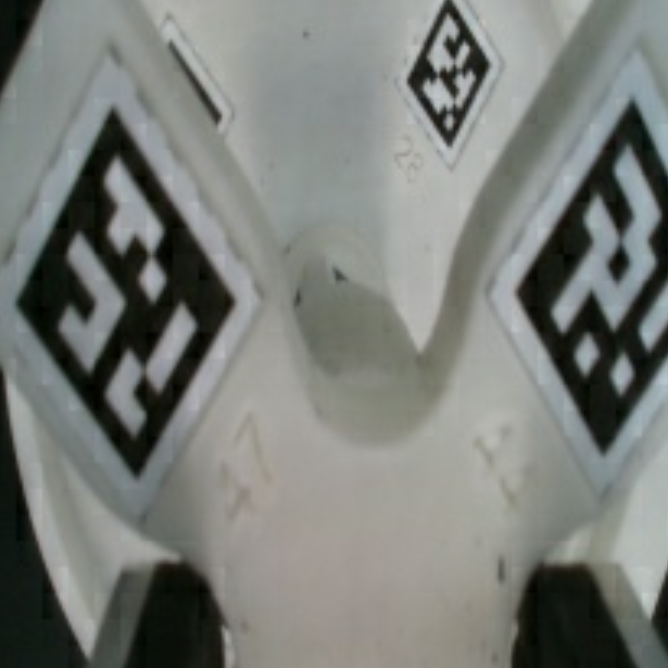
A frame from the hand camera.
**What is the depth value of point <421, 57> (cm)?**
17.0 cm

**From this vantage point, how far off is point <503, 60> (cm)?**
17.2 cm

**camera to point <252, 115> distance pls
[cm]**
16.7 cm

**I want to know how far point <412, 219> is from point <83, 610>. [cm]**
13.3 cm

